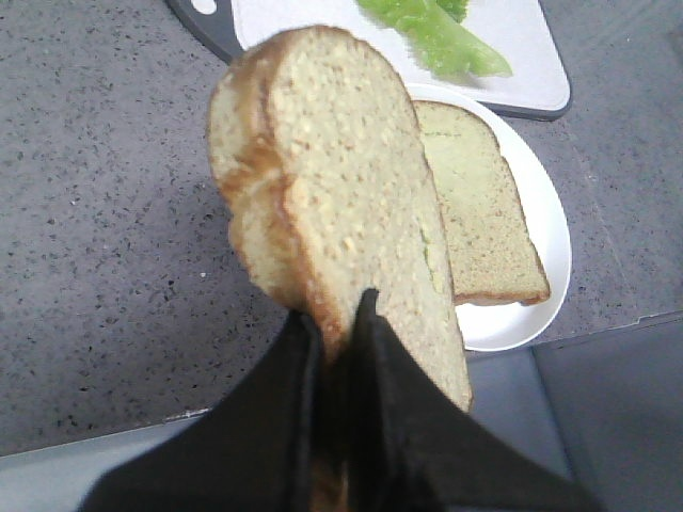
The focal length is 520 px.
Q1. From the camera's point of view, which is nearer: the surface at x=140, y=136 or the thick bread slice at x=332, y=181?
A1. The thick bread slice at x=332, y=181

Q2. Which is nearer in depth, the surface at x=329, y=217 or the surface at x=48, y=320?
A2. The surface at x=329, y=217

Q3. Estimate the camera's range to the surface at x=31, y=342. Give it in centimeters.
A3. Approx. 22.6 cm

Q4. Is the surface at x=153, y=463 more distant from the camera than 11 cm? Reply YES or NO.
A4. NO

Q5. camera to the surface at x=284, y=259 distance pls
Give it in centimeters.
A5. Approx. 10.8 cm

